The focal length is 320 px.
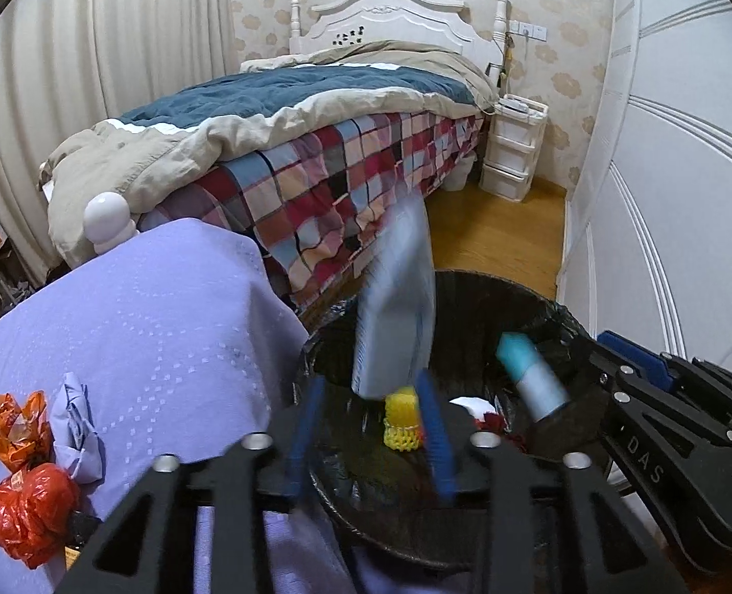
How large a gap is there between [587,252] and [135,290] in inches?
41.84

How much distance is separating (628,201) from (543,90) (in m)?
1.346

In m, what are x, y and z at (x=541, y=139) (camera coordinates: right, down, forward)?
(0.972, -0.886, 1.389)

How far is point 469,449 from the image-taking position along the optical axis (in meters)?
0.074

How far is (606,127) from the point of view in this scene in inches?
33.83

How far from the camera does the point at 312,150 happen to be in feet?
1.740

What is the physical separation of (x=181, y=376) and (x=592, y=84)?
2.119 m

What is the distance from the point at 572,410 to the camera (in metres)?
0.239

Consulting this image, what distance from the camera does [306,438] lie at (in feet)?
0.268

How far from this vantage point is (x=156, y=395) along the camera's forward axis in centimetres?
13.4

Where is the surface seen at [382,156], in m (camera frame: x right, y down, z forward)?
(0.041, -0.359, 0.743)

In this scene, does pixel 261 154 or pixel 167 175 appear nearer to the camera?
pixel 167 175

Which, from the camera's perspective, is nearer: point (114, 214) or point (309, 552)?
point (309, 552)

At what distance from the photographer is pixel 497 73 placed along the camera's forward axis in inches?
53.48

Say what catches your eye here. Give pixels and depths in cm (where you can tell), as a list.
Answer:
- crumpled lilac tissue [77, 430]
- lilac-covered desk [151, 318]: 17.1 cm
- blurred pale-blue packet [397, 308]

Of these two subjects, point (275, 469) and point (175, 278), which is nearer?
point (275, 469)

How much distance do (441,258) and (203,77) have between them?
2.002 metres

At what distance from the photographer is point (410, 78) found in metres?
0.816
